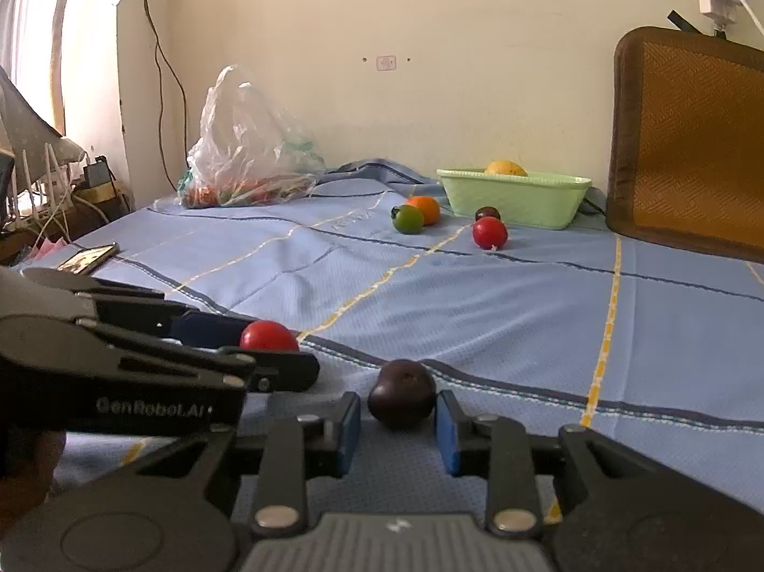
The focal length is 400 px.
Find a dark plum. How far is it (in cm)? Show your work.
Location: (402, 400)
Opposite edges: (388, 428), (419, 363)
Size in the image = sqrt((419 - 388)**2 + (428 - 363)**2) = 72 px
Real size ~ 2.6 cm
Depth = focal length * real size / size in the image = 400 * 2.6 / 72 = 14.4 cm
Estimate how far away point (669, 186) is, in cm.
42.2
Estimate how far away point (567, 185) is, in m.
0.365
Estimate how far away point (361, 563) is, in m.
0.048
